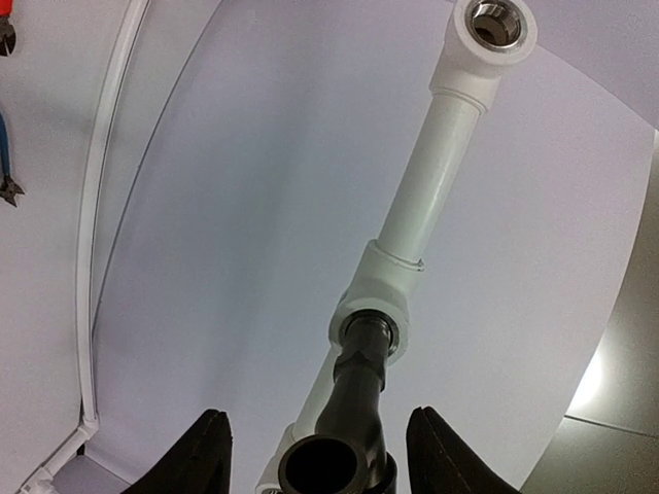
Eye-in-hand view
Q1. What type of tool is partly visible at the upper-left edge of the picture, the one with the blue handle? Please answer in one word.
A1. Pliers

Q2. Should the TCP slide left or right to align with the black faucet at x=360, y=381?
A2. right

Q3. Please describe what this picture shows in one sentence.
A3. The picture shows a dark fitting attached to a white pipe assembly against a pale panel, with two black gripper fingers at the bottom and parts of hand tools at the left edge.

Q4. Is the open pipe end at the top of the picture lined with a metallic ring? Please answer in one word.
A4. Yes

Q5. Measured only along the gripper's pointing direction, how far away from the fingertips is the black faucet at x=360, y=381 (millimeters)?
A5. 20

